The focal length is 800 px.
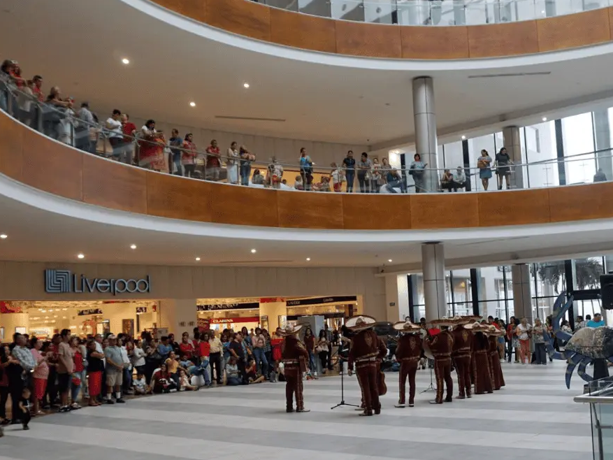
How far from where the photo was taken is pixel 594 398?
6044 millimetres

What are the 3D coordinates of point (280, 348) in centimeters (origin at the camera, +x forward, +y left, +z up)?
(2568, 82, -380)

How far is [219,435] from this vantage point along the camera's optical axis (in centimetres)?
1307

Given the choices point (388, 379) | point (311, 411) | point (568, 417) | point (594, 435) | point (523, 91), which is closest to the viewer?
point (594, 435)

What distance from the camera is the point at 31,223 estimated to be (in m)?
18.6

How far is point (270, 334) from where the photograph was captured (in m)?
35.1

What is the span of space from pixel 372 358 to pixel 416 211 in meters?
10.6

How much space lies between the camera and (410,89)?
26.9 m

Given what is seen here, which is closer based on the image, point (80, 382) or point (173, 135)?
point (80, 382)

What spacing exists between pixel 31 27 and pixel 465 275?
26040 mm

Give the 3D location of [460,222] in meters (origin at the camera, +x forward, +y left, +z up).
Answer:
(25.05, -4.90, 0.23)

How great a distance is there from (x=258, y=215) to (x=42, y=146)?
7.64 m

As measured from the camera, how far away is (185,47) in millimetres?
21836

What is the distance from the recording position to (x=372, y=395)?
1474cm

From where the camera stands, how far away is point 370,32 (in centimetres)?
2483

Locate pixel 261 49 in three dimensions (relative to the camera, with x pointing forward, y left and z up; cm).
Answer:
(2268, 126, 511)

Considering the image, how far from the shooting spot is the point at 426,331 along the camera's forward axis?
18.5m

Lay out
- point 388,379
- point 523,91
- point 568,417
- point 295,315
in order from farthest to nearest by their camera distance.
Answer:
point 295,315, point 523,91, point 388,379, point 568,417

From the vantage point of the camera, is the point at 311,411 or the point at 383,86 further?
the point at 383,86

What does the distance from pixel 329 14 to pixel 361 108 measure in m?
5.42

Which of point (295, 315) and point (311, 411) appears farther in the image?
point (295, 315)

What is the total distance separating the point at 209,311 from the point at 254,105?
30.4ft

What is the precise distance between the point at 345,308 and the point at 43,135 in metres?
22.5
